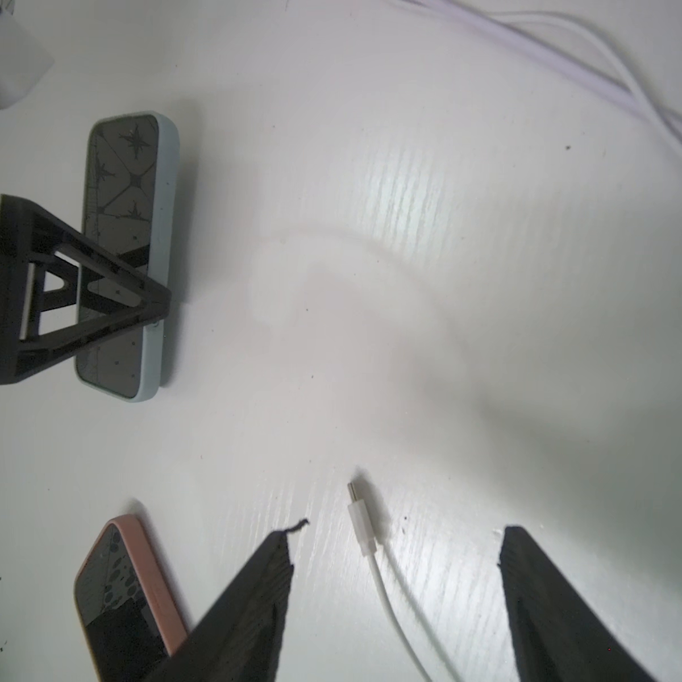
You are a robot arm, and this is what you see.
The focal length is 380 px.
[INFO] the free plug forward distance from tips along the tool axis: 0.044m
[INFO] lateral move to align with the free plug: Left 0.014m
